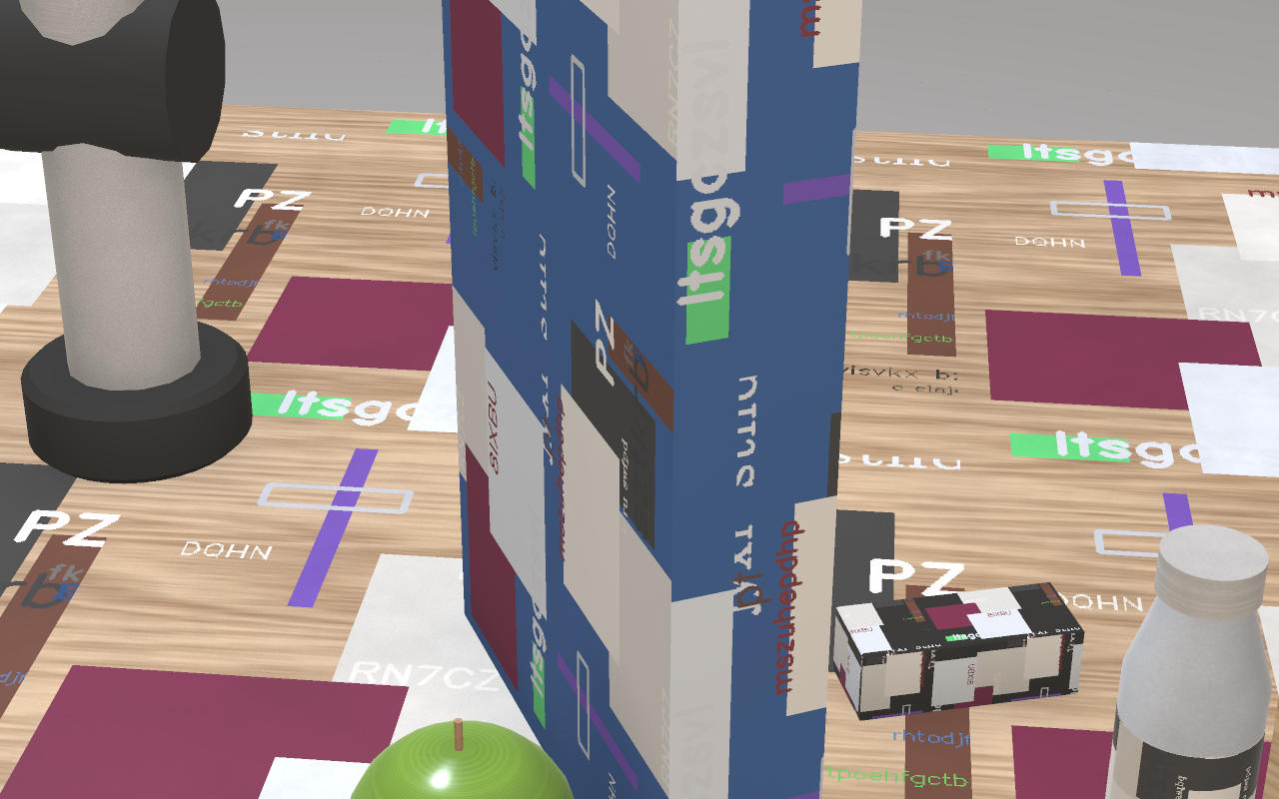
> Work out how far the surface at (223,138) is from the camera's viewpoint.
~129.4 cm
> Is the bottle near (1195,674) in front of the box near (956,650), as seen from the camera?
yes
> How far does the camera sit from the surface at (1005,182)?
~124.2 cm
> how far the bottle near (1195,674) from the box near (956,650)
~16.1 cm
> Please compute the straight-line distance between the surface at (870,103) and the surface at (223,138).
~263.4 cm
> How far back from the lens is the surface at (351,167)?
~125.7 cm
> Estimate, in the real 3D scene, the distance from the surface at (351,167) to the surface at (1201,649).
~71.3 cm
